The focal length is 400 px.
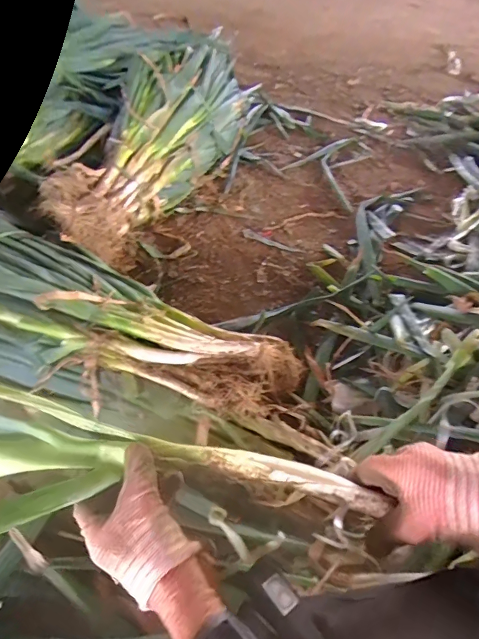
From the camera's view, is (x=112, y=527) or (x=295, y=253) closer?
(x=112, y=527)

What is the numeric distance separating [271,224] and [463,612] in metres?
0.974

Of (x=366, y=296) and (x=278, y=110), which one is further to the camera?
(x=278, y=110)

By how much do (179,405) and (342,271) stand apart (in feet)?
1.786

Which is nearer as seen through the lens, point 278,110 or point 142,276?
point 142,276

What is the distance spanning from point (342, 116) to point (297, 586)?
60.92 inches

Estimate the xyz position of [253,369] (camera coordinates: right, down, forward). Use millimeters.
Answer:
(27, 95, 757)

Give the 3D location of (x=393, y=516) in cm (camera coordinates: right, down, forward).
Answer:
(12.4, 15.9, 32.1)

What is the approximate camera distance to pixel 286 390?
2.580 ft

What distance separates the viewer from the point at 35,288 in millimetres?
722

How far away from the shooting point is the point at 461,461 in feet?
1.064

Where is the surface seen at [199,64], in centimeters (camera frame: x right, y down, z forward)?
(-12.1, -78.0, 121.6)

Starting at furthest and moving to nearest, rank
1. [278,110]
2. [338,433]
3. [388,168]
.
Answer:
[278,110] → [388,168] → [338,433]

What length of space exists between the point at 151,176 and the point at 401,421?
0.843 metres

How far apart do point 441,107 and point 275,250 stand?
103.7cm

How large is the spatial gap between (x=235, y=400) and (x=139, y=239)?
0.571m

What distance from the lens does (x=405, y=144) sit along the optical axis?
1387mm

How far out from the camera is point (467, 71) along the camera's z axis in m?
1.781

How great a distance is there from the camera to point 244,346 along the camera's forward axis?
73.3 centimetres

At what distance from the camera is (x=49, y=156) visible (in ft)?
3.508

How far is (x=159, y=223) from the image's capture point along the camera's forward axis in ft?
3.742

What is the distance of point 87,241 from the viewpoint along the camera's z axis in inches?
36.21

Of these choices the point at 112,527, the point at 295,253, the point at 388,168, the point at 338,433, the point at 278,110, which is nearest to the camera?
the point at 112,527
